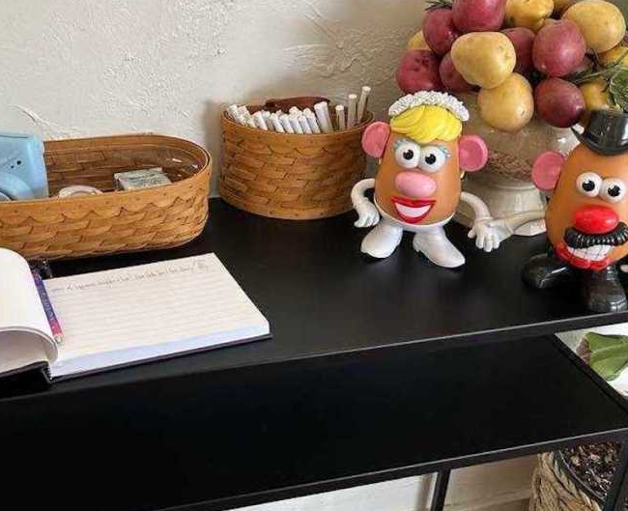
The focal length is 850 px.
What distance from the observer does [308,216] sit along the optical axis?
1114 mm

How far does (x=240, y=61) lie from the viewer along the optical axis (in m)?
1.11

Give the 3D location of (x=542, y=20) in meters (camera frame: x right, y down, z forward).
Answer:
(0.27, -0.28, 1.02)

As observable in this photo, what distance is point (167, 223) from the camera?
3.22 feet

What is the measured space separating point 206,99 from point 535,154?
427 mm

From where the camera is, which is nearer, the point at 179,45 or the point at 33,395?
the point at 33,395

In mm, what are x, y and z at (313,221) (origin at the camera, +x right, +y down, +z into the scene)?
(-1, -45, 1118)

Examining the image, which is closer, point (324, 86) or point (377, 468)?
point (377, 468)

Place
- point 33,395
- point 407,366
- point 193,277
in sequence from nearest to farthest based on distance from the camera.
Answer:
point 33,395 < point 193,277 < point 407,366

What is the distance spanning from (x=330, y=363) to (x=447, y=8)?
0.49m

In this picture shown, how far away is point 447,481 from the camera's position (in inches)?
61.0

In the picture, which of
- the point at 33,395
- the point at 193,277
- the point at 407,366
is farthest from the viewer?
the point at 407,366

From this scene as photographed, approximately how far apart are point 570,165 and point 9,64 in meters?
0.66

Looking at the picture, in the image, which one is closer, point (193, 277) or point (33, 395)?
point (33, 395)

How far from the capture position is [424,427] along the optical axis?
1.04 m

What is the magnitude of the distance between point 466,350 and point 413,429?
0.67 ft

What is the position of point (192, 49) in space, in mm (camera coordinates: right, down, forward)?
(-155, -263, 1080)

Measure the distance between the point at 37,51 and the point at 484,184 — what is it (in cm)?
59

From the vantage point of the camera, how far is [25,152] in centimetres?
93

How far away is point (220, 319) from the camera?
0.86 metres

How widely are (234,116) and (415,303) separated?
350 millimetres

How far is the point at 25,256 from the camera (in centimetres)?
94

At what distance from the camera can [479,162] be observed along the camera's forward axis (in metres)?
0.99
